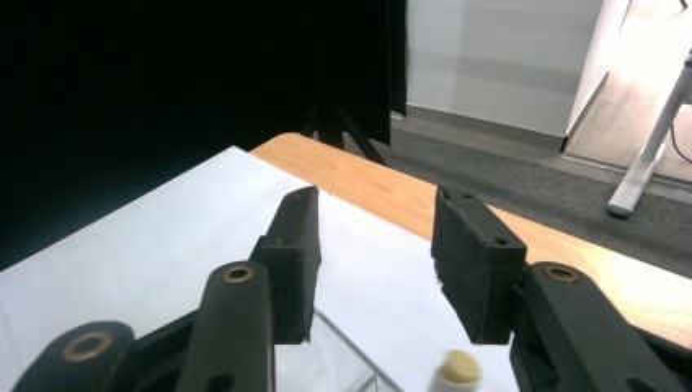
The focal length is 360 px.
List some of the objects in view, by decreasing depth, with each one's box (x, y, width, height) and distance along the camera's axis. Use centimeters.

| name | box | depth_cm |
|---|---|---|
| black tripod stand | [300, 103, 87, 62] | 142.6 |
| grey metal table leg | [607, 51, 85, 166] | 117.7 |
| black curtain | [0, 0, 393, 268] | 73.0 |
| white paper sheet | [0, 149, 516, 241] | 34.7 |
| clear plastic container | [276, 312, 124, 80] | 25.0 |

